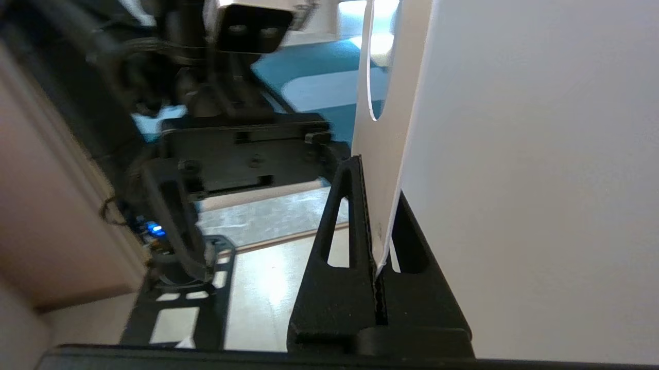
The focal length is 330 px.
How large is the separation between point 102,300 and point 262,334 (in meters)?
0.581

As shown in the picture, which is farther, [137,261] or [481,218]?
[137,261]

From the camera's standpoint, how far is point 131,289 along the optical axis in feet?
3.666

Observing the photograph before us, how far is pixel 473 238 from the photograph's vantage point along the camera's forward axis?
58.7 cm

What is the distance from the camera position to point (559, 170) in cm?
36.5

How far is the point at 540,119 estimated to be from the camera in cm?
39.4

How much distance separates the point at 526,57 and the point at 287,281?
0.983m

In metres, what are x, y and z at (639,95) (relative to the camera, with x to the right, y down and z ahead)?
(0.251, -0.075, 0.271)

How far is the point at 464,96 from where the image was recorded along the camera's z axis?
0.601 metres

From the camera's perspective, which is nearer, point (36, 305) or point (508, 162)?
point (508, 162)

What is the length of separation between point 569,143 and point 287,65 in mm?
2448

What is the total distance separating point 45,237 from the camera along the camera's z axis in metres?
0.841

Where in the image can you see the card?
(379, 102)

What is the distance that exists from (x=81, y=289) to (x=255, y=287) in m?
0.534

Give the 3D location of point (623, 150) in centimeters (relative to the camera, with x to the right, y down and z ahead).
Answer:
(25.3, -3.2, 28.7)

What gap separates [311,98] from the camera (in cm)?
214.2

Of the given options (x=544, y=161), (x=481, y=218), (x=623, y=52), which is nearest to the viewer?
(x=623, y=52)

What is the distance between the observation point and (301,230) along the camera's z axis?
1.313 m
